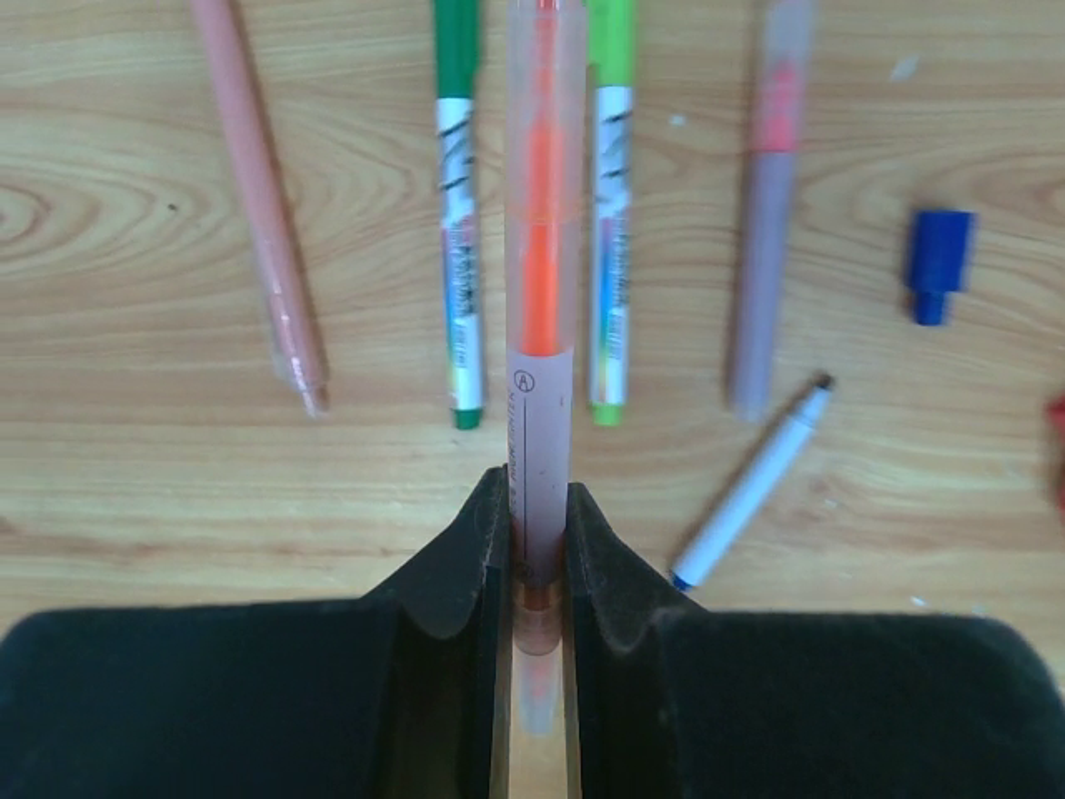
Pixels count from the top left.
Judging from the image, the blue cap at (941, 240) is about 1.3 inches long.
Looking through the camera, the blue cap at (941, 240) is about 7.3 inches away.
